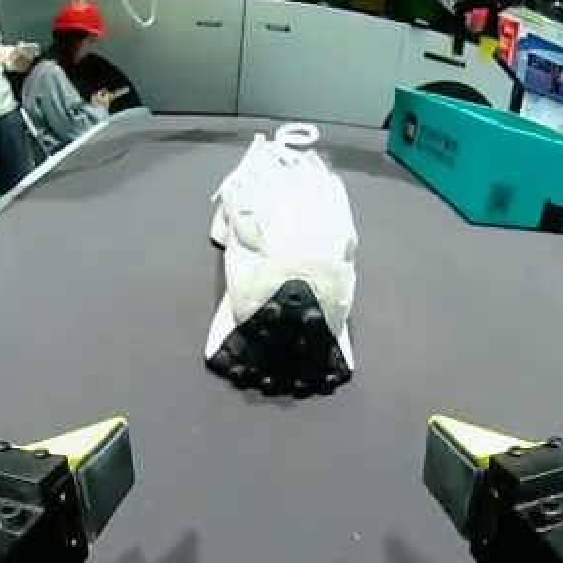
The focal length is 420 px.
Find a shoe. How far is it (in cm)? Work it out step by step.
Position in the image: (284, 233)
Endpoints: (223, 258), (352, 261)
Size in pixels = √((352 - 223)² + (261 - 258)²) = 129 px
True size ≈ 7.4 cm
Distance from the camera = focal length · true size / size in pixels = 420 · 7.4 / 129 = 24.1 cm
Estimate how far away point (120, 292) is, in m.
0.315
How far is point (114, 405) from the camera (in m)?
0.217
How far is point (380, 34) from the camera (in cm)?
234.9
